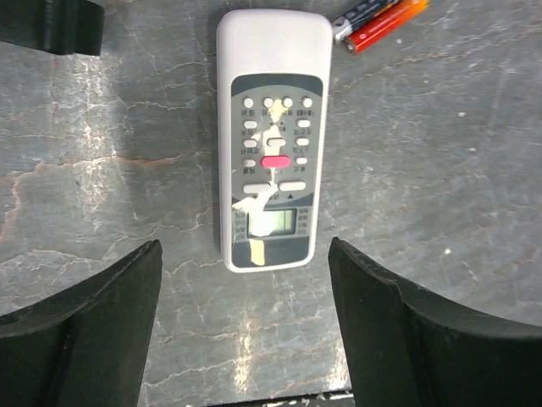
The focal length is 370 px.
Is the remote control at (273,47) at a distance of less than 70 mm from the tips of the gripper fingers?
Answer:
No
